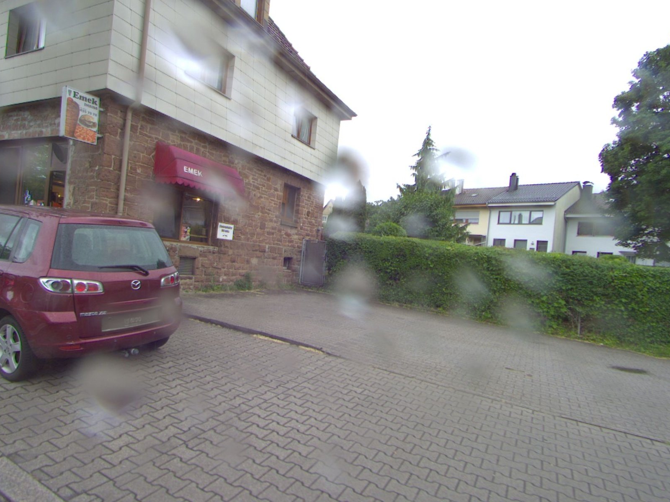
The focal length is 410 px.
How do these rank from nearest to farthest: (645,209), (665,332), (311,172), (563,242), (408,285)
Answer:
(665,332) < (408,285) < (311,172) < (645,209) < (563,242)

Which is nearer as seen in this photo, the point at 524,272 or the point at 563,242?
the point at 524,272

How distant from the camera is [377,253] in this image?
13396 millimetres

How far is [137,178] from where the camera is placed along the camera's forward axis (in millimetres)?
8646

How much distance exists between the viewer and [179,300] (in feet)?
14.1

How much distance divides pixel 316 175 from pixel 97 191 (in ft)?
27.2

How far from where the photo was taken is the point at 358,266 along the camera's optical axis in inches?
538

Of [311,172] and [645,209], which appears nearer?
[311,172]

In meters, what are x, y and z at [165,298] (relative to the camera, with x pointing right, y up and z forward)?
(-1.76, -0.48, 4.18)

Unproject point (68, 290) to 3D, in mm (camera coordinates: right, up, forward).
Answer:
(-2256, -321, 3371)

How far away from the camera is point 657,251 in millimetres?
26295

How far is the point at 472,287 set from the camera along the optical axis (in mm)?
12118

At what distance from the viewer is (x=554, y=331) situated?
11.1m

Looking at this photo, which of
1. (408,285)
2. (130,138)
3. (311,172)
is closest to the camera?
(130,138)

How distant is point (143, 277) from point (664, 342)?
38.0 ft

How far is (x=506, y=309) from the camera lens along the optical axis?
11723mm

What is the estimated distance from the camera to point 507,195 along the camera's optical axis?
42.9 metres

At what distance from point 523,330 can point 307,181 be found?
8396mm

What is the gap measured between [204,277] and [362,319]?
14.1 ft

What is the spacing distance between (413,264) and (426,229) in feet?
21.1

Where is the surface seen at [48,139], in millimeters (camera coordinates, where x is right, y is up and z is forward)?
(-6432, 2413, 9025)

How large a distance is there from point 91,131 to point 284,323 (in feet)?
16.9

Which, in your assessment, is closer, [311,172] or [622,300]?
[622,300]
